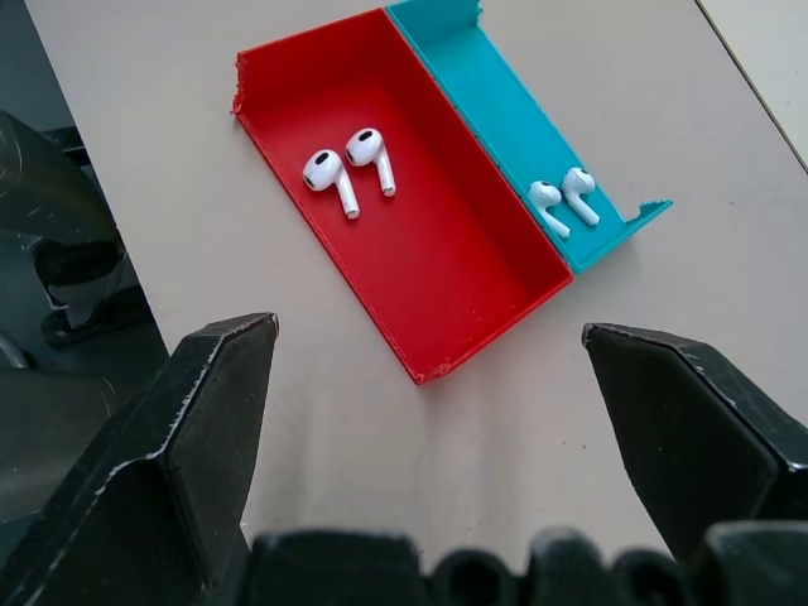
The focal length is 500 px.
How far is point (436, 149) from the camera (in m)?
0.234
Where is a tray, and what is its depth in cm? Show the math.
Pixel: (447, 261)
Edge pixels: (315, 233), (467, 127)
Size in the image = √((467 - 315)² + (233 - 127)²) = 185 px
True size ≈ 7.9 cm
Depth = focal length × true size / size in the image = 500 × 7.9 / 185 = 21.4 cm
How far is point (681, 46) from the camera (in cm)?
32.3
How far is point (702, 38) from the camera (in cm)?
33.2
